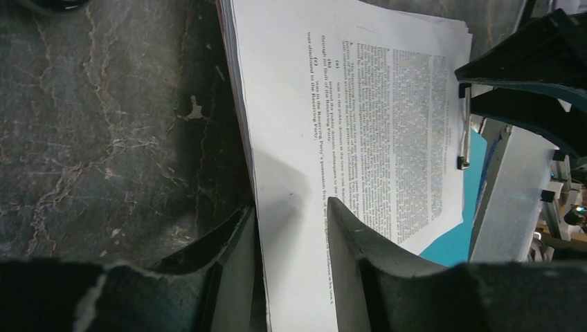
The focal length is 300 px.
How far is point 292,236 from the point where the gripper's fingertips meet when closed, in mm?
36

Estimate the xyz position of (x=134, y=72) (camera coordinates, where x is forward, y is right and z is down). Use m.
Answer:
(0.124, -0.068, -0.039)

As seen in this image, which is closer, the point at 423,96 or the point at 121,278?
the point at 121,278

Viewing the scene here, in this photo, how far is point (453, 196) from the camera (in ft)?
1.112

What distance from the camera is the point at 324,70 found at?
7.04 inches

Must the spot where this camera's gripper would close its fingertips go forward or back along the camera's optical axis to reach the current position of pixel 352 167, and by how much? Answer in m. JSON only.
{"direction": "forward", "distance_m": 0.057}

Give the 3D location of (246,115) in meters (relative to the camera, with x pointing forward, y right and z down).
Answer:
(0.152, -0.026, -0.026)

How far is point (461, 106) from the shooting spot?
323 millimetres

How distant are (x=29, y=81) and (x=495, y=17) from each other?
17.83 inches

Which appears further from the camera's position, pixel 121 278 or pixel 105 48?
pixel 105 48

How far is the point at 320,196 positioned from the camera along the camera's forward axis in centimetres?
18.9

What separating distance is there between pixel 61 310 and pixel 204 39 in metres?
0.134

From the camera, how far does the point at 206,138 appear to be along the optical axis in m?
0.150

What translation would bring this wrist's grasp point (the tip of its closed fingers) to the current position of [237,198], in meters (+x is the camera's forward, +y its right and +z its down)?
(0.019, -0.032, -0.001)

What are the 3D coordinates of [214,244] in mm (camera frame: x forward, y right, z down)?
(88, -25, 23)

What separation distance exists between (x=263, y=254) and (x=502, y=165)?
0.473 meters

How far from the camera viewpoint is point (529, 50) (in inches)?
9.99

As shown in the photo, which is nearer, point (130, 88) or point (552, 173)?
point (130, 88)

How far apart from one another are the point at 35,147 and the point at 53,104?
17 mm

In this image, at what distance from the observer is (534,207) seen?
0.715m

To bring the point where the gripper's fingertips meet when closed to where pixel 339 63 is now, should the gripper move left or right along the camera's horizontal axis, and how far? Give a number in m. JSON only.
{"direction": "right", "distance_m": 0.028}

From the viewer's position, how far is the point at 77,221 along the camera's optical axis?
0.120 m

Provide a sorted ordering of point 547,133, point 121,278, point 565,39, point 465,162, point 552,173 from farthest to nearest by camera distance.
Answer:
point 552,173, point 465,162, point 547,133, point 565,39, point 121,278

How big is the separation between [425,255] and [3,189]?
1.049ft

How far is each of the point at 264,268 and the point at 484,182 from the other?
1.290ft

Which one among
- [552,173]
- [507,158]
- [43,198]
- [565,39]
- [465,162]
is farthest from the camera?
[552,173]

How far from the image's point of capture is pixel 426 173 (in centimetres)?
28.5
